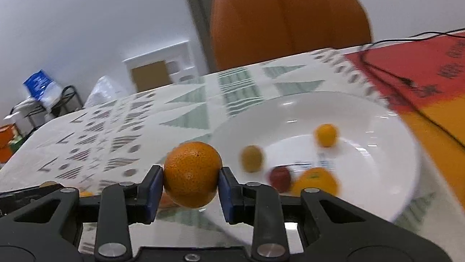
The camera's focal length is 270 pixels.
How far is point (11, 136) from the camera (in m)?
2.01
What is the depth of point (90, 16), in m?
1.68
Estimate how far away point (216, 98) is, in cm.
43.3
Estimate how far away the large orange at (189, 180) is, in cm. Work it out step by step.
True span ≈ 3.3 cm
Edges: (183, 206), (198, 142)
Span in the image = √((198 - 183)² + (206 - 142)²) = 66 px
Distance from the camera = focal length · true span / span in the image = 270 · 3.3 / 66 = 13.5 cm
